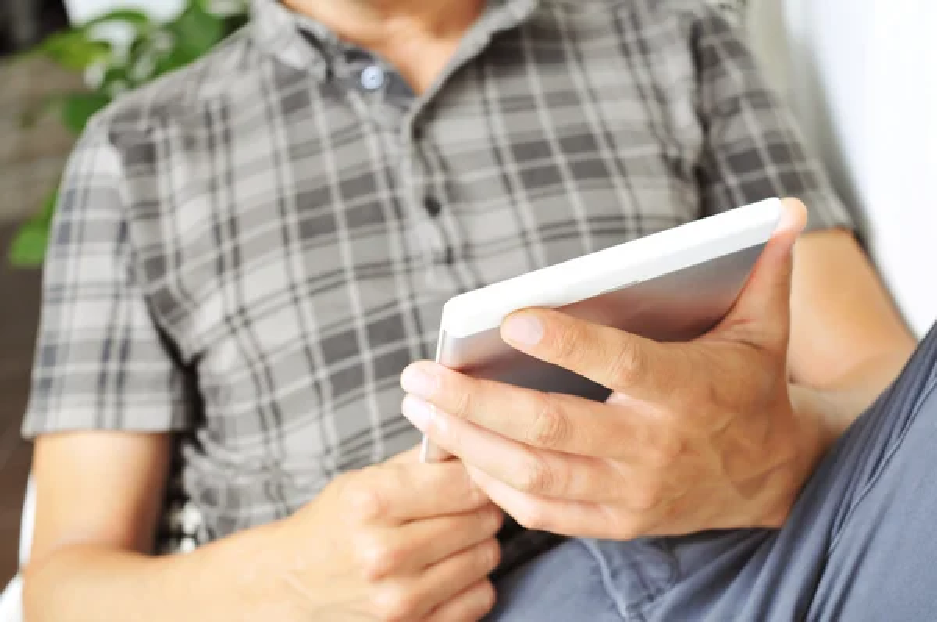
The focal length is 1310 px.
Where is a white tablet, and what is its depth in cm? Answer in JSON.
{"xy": [612, 296], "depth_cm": 47.9}
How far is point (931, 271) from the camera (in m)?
0.619
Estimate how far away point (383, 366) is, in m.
0.645
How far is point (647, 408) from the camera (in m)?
0.510
